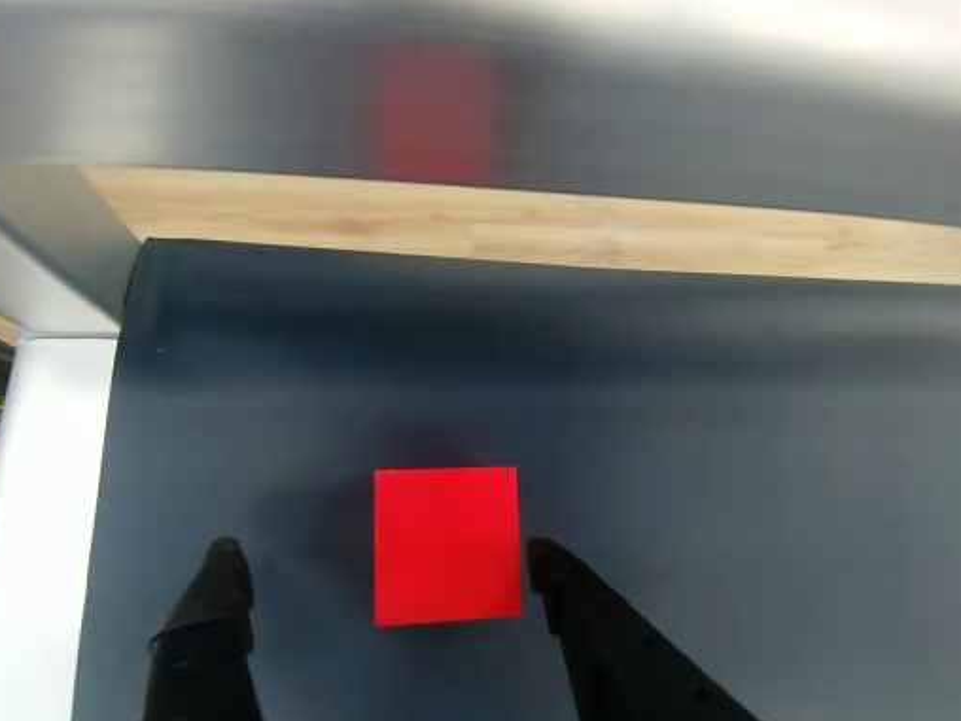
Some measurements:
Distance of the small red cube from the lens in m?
0.095 m.

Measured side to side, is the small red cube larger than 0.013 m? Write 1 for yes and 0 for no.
1

